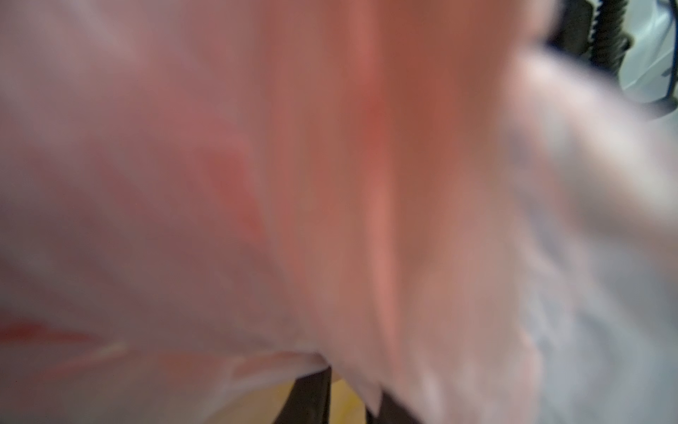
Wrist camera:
<question>How much farther than the spot at <398, 404> is the spot at <319, 321> from the camera?</question>
<answer>4.6 centimeters</answer>
<question>Checking: how far is the spot at <319, 321> from the spot at <325, 396>?</question>
<answer>4.2 centimeters</answer>
<question>Could you tell me how far apart the spot at <384, 407> and the spot at <398, 404> really are?</question>
<answer>0.4 centimeters</answer>
<question>Let me know the depth of the spot at <384, 407>.</question>
<answer>6.0 centimeters</answer>
<question>Distance of the spot at <325, 396> from the lens?</question>
<answer>6.5 centimeters</answer>
